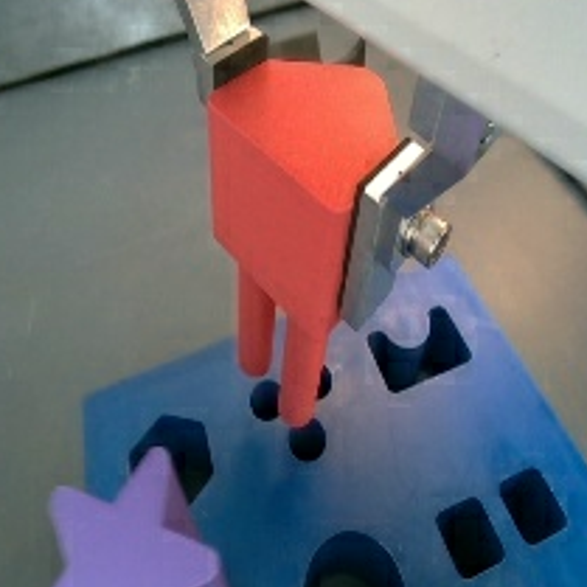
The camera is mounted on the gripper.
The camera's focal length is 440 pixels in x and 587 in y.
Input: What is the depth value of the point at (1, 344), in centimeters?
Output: Around 31.2 centimeters.
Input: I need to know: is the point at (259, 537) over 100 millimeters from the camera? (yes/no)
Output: Yes.
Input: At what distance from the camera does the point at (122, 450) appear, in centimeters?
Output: Around 21.5 centimeters.
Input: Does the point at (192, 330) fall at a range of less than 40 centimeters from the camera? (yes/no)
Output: Yes.
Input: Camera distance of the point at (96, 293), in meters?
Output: Around 0.336 meters.
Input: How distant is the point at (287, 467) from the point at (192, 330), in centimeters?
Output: Around 13.5 centimeters.
